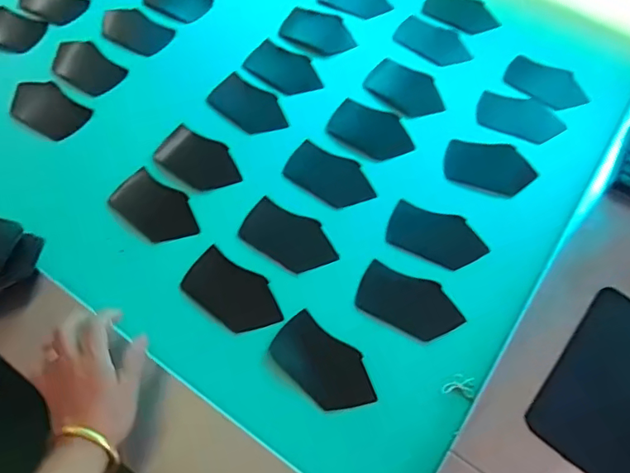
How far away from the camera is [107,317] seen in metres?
0.50

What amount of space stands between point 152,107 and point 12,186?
0.735ft

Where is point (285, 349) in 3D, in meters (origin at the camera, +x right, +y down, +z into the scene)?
(-0.034, 0.132, 0.587)

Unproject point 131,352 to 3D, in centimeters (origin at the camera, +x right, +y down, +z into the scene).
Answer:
(-18.5, 11.7, 50.3)

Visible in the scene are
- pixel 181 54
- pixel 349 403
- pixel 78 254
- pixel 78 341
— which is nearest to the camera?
pixel 78 341

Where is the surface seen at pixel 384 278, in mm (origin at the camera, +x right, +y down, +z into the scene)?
(88, 53, 636)

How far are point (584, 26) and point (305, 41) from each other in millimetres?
491

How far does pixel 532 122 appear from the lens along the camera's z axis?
773 millimetres

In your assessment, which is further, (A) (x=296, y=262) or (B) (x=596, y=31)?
(B) (x=596, y=31)

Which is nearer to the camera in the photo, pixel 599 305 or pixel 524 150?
pixel 599 305

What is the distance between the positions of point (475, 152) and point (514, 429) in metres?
0.38

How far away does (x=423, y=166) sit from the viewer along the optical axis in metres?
0.73

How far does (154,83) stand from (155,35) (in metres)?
0.11

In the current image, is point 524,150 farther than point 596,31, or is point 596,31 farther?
point 596,31

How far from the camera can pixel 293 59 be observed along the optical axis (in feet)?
2.69

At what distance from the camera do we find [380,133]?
2.414 ft

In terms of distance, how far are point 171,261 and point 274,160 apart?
0.670 ft

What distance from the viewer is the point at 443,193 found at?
0.71m

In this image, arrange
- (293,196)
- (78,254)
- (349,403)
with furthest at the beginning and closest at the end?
(293,196) → (78,254) → (349,403)

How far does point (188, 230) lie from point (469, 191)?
39.2 cm

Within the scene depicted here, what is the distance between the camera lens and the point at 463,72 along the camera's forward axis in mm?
816

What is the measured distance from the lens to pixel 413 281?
2.061 feet

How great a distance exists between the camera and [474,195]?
70.6 cm
